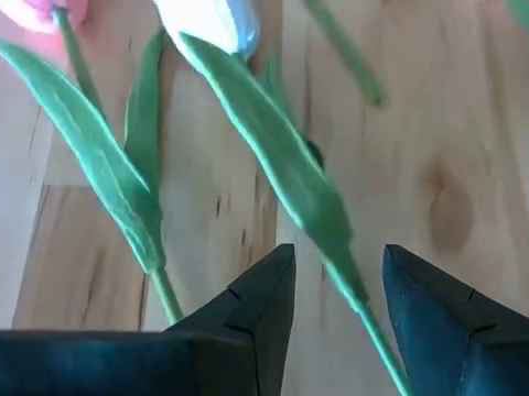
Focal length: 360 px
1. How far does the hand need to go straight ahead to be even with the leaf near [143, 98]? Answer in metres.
0.048 metres
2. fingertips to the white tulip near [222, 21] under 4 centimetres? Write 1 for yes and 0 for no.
0
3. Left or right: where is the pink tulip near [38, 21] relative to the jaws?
left
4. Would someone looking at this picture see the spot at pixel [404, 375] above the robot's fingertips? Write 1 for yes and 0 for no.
0
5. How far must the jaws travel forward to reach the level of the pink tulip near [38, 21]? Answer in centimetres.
5.1 centimetres
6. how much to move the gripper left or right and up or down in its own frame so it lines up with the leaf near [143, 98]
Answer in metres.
left: 0.076 metres, then up: 0.046 metres
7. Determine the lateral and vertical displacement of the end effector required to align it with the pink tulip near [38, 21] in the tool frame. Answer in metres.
left: 0.113 metres, then up: 0.074 metres
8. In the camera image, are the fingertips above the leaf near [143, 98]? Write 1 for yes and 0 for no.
0
